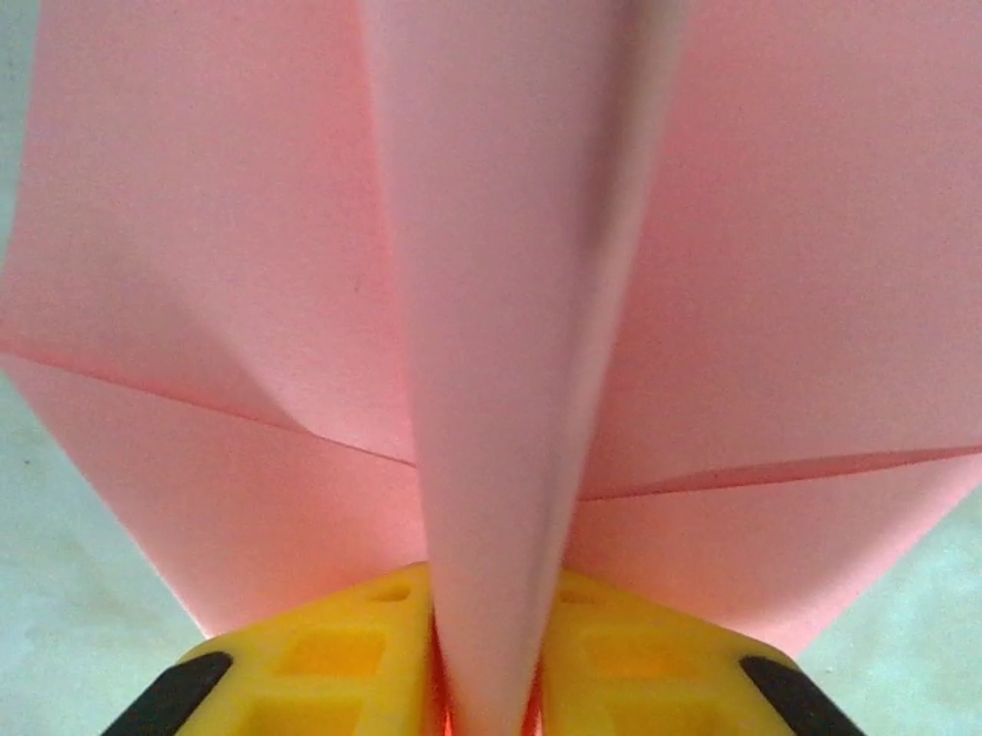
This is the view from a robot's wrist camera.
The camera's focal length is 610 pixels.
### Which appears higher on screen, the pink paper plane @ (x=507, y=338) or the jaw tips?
In the camera image, the pink paper plane @ (x=507, y=338) appears higher than the jaw tips.

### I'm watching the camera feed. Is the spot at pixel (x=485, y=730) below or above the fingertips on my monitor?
The spot at pixel (x=485, y=730) appears below the fingertips in the frame.

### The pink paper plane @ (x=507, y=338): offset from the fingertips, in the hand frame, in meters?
Go 0.002 meters right, 0.044 meters up and 0.003 meters back.

